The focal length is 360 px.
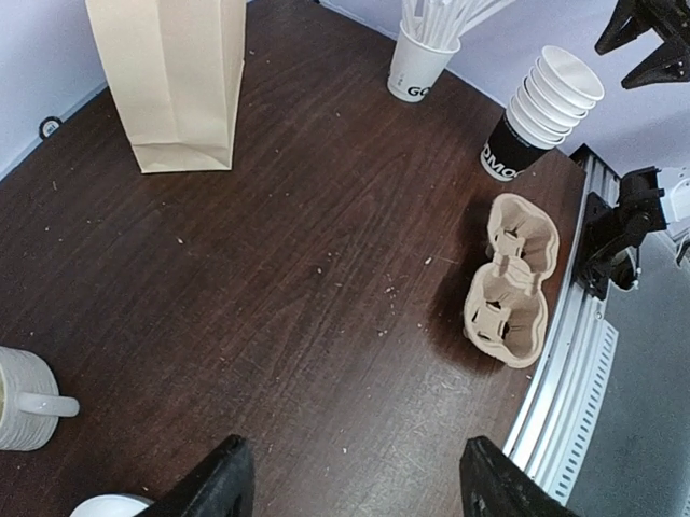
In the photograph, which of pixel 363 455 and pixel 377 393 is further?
pixel 377 393

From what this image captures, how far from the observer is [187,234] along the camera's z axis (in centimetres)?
35.6

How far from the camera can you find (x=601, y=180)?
22.04 inches

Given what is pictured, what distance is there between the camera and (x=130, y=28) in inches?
7.98

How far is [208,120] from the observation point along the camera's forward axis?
12.38 inches

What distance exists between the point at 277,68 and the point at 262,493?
543 millimetres

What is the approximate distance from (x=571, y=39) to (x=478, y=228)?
0.388 metres

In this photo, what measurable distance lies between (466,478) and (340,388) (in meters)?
0.256

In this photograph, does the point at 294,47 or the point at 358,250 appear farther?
the point at 294,47

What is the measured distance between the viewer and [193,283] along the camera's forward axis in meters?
0.339

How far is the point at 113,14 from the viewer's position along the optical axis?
0.185 m

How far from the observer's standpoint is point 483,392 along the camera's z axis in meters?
0.362

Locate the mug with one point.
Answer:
(22, 404)

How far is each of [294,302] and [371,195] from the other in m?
0.159

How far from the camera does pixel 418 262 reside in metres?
0.404

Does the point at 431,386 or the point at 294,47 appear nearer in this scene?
the point at 431,386

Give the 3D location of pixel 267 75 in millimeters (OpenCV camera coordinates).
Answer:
(-126, -281, 467)

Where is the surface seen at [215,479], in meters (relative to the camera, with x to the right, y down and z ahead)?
(-0.032, 0.048, 0.069)
